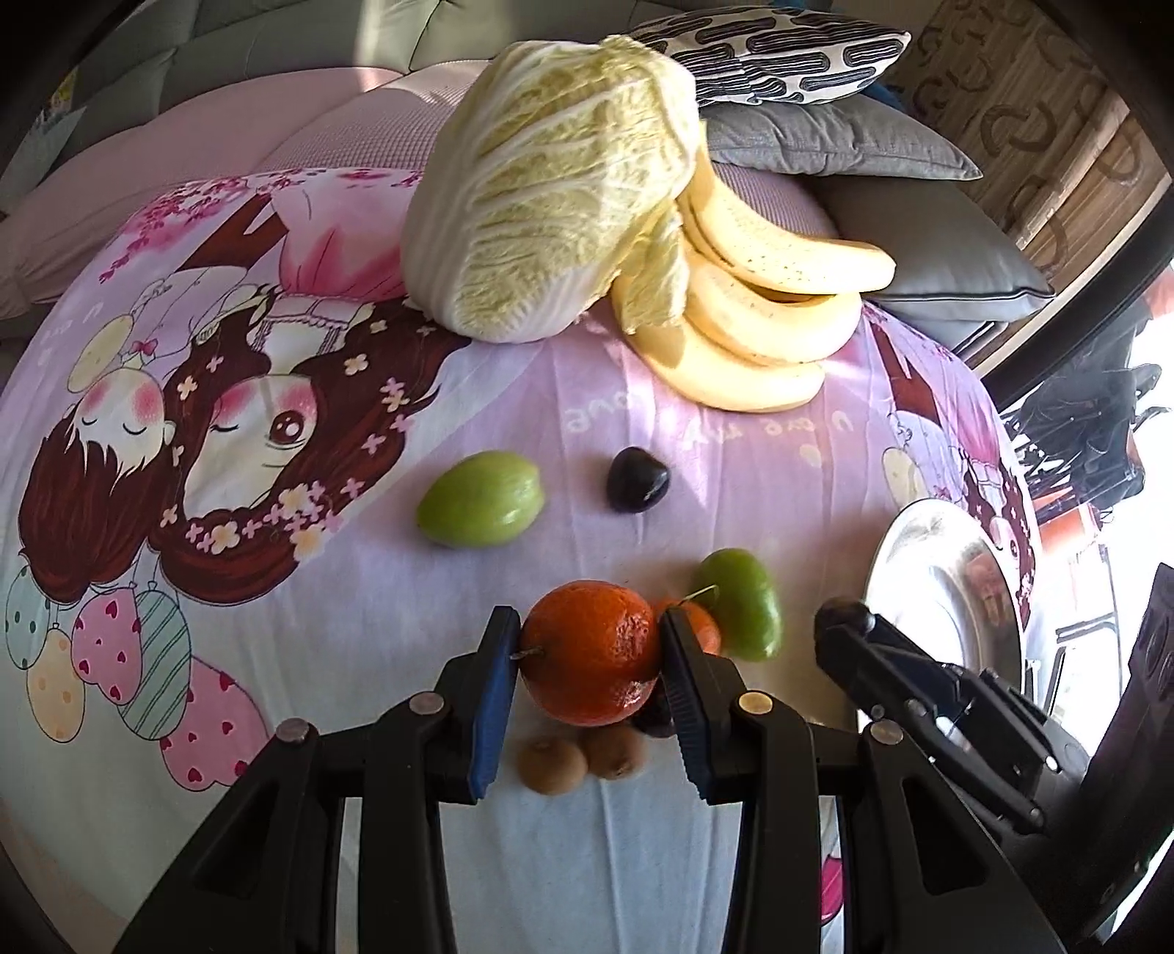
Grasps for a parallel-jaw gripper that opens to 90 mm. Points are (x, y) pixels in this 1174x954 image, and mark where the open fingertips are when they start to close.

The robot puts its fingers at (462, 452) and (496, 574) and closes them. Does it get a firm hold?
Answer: Yes

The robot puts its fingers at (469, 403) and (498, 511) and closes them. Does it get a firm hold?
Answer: No

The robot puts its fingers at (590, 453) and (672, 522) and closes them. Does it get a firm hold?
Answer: Yes

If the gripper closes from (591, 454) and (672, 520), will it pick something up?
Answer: Yes

